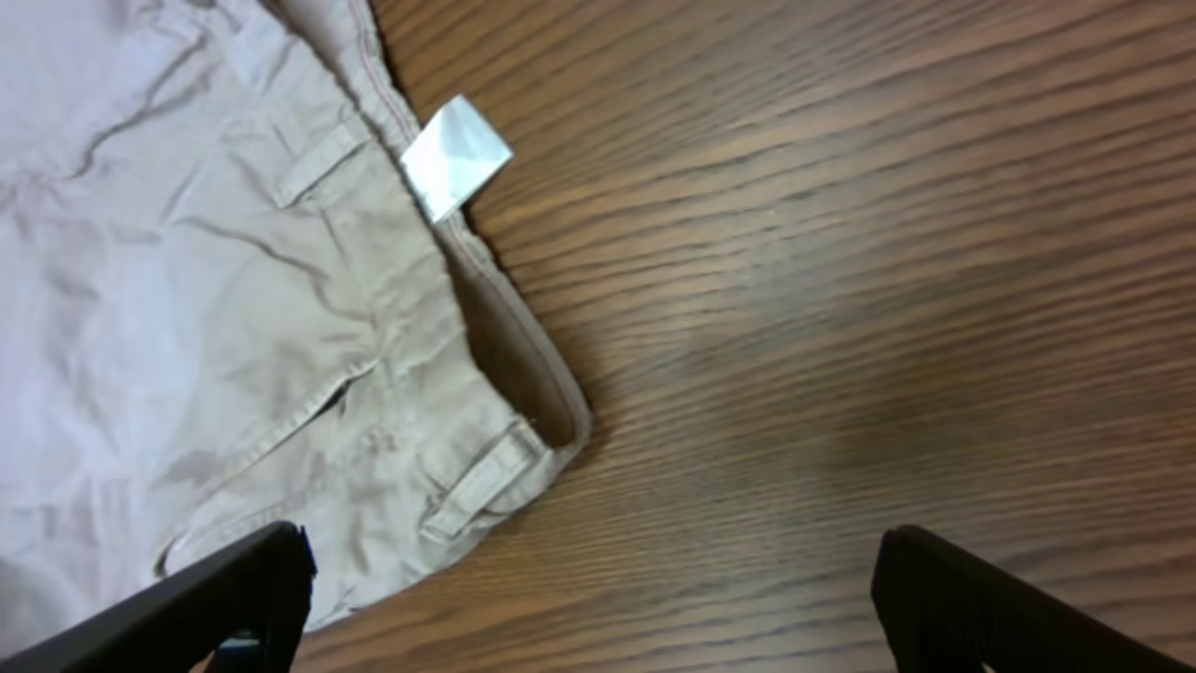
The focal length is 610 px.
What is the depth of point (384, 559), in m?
0.204
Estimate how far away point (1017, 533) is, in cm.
19.6
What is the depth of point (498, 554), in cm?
26.9
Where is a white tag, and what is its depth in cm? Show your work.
Location: (458, 152)
Edge pixels: (413, 190), (487, 124)
Apparent span = √((487 − 413)² + (190 − 124)²) = 99 px
True span ≈ 4.2 cm
Distance = focal length × true span ÷ apparent span = 610 × 4.2 ÷ 99 = 25.9 cm
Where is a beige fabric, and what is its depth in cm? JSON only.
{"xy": [247, 386], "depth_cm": 27.4}
